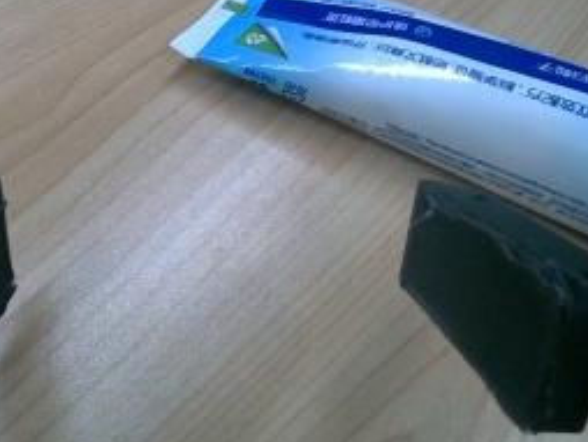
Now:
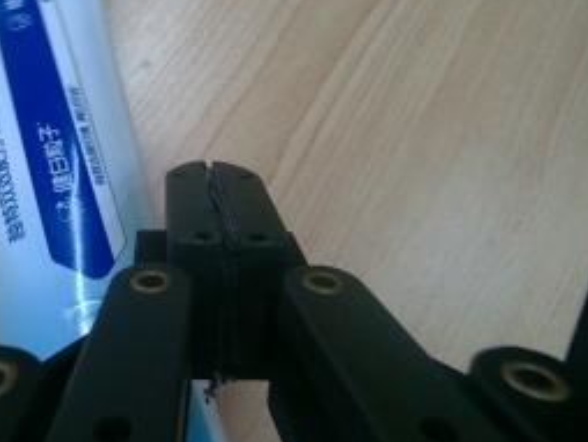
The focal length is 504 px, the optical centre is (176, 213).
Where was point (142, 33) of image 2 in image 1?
hidden
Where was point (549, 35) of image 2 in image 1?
out of view
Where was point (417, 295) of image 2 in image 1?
out of view
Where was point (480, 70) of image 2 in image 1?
out of view
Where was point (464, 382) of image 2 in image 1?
on the gripper
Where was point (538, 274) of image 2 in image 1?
out of view
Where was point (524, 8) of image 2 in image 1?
out of view
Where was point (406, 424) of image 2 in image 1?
on the gripper
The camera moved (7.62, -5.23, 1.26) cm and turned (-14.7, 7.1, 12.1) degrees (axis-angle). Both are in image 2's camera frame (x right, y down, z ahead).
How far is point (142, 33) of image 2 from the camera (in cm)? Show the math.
Same point in image 1: hidden, so can't triangulate
Estimated depth ≈ 14.3 cm
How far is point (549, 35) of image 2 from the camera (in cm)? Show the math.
Same point in image 1: out of view, so can't triangulate
Estimated depth ≈ 15.8 cm
